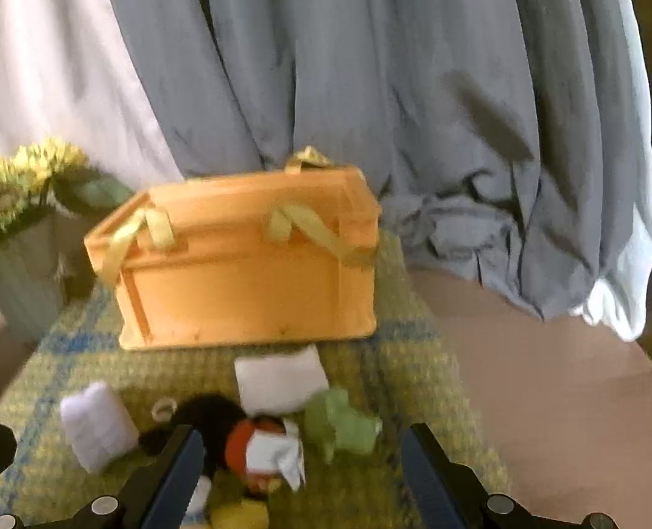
viewer distance to the rigid orange crate seen at (x=244, y=271):
35 centimetres
